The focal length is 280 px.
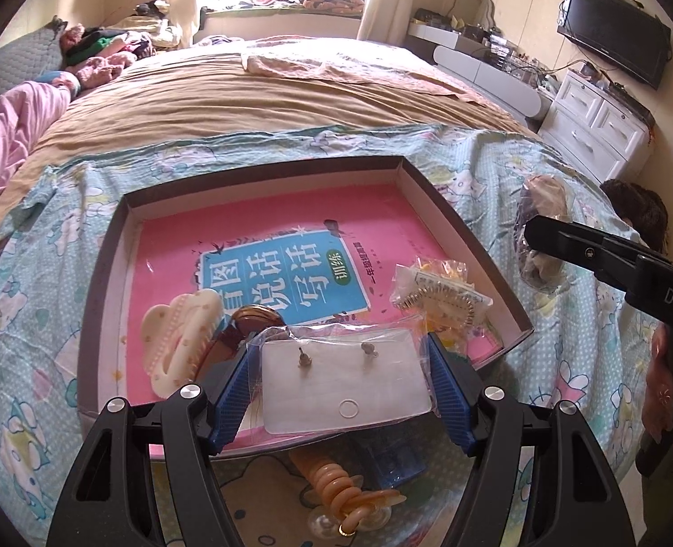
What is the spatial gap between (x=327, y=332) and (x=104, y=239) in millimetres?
200

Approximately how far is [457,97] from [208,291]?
0.820 metres

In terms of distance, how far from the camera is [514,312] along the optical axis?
178 mm

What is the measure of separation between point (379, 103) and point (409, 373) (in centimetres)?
53.4

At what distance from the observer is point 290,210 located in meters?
0.257

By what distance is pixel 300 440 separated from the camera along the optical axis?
0.112 meters

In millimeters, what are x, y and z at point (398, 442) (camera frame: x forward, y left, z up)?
(130, -34, -94)

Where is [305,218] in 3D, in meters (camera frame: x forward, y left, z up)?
(0.252, 0.029, 0.051)

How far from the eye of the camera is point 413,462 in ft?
0.402

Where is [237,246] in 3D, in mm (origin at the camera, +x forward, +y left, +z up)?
(223, 84, 23)

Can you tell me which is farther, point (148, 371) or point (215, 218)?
point (215, 218)

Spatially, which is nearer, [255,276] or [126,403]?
[126,403]

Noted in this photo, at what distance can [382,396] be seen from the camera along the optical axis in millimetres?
96

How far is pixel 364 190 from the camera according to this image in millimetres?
290

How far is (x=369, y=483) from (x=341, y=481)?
3.2 cm

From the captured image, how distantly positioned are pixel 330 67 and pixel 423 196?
0.568 m

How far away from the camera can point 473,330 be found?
7.82 inches

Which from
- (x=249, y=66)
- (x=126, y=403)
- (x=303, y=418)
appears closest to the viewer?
(x=126, y=403)

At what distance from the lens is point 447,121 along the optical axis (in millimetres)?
477

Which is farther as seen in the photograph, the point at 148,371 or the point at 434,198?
the point at 434,198

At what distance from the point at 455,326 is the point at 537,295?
0.461 feet

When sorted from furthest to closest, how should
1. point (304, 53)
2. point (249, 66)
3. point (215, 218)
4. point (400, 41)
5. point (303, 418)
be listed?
point (400, 41) > point (304, 53) > point (249, 66) > point (215, 218) > point (303, 418)

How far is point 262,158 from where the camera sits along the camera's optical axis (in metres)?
0.310
